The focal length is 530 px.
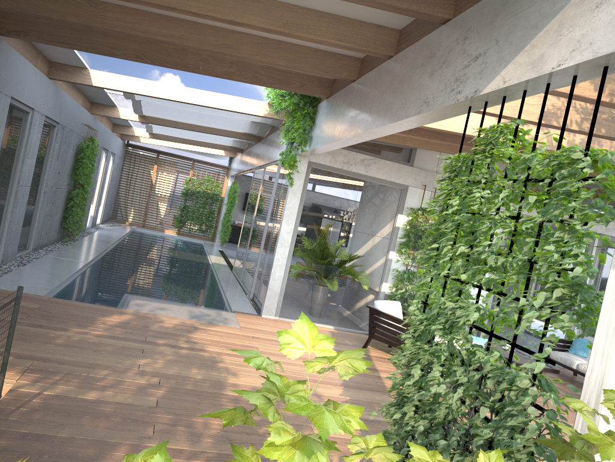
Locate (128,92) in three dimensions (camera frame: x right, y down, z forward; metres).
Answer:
(-3.11, -2.40, 9.23)

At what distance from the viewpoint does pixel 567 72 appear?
264 cm

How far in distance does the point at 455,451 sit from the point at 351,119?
3952 millimetres

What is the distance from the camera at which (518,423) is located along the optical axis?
2.50 meters

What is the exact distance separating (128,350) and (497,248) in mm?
4079

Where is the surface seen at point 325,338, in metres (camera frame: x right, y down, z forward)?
(0.04, 0.27, 1.32)

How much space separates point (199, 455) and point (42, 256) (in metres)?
7.58

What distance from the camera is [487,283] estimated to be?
9.77ft

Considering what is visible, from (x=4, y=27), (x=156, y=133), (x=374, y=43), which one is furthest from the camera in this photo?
(x=156, y=133)

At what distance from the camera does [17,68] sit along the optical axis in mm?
7153

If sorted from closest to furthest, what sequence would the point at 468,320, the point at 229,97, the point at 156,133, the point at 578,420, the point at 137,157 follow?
the point at 578,420
the point at 468,320
the point at 229,97
the point at 156,133
the point at 137,157

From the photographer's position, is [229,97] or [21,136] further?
[229,97]

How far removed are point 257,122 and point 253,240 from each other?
2.80 meters

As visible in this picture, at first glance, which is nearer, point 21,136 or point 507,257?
point 507,257

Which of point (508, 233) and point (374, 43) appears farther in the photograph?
point (374, 43)

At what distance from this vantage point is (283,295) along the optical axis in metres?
8.78

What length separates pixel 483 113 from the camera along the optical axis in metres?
3.44

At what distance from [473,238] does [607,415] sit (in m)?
1.30

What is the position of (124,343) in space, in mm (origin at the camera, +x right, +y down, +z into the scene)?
(-1958, 1201, 5682)

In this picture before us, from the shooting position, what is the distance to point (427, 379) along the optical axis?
10.4ft

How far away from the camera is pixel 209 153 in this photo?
70.6ft

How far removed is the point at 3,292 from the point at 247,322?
3.29m

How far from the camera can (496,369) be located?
108 inches
